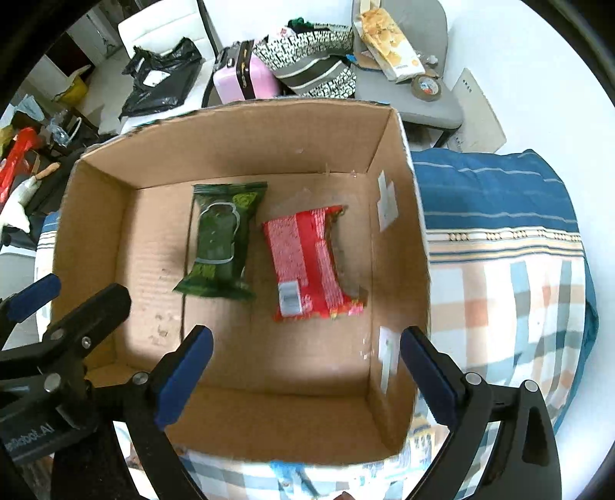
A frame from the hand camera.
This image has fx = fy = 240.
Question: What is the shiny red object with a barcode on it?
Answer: It is a packet with a plastic wrapper.

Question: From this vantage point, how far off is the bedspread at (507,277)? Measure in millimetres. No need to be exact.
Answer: 203 millimeters

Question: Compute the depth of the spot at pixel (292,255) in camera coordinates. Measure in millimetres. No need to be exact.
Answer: 205 millimeters

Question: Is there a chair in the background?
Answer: Yes, there is.

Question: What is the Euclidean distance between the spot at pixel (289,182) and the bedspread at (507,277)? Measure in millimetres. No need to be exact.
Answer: 281 millimeters

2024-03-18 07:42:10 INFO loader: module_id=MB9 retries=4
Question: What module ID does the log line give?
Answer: The module ID is MB9.

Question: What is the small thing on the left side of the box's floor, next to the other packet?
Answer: It is a dark green plastic packet.

